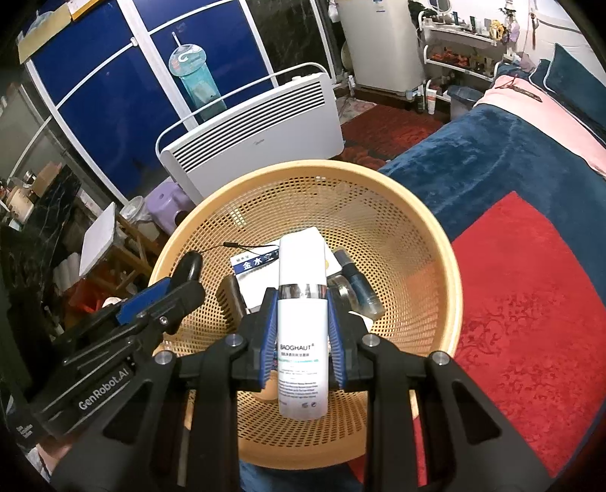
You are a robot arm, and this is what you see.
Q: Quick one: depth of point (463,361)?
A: approx. 169 mm
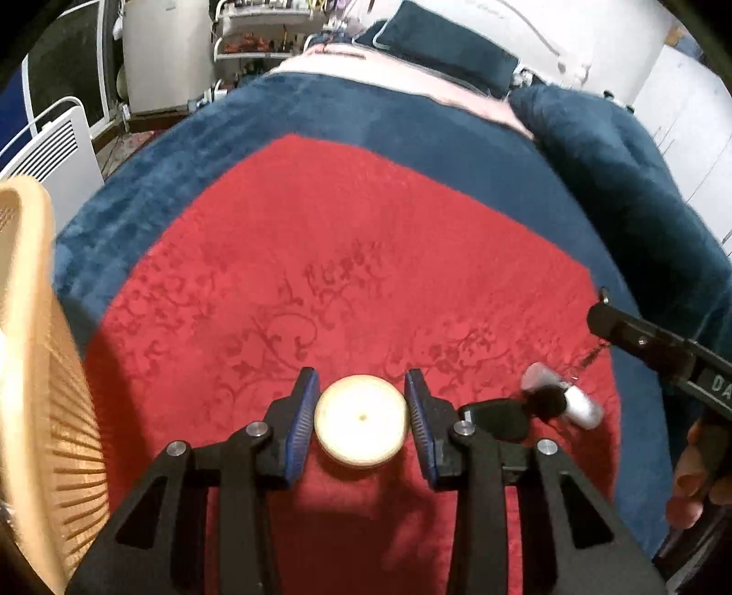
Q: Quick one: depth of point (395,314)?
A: approx. 190 mm
